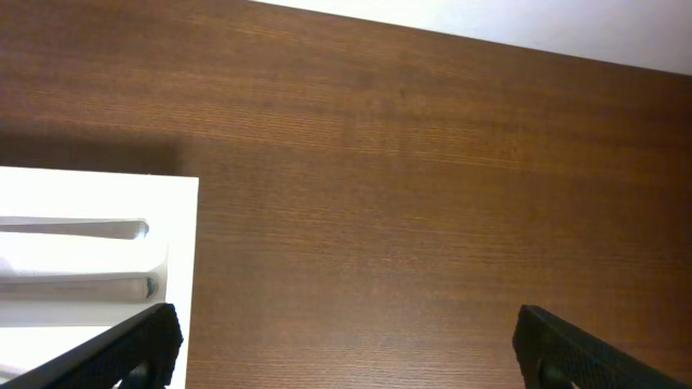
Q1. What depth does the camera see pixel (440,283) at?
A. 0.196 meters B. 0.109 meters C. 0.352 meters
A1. C. 0.352 meters

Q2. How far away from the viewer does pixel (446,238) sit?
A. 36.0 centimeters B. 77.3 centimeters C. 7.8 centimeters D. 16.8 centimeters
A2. A. 36.0 centimeters

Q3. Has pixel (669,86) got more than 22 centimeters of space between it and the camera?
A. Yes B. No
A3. A. Yes

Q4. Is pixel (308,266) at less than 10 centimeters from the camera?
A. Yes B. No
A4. B. No

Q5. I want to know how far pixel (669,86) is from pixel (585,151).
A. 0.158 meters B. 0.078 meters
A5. A. 0.158 meters

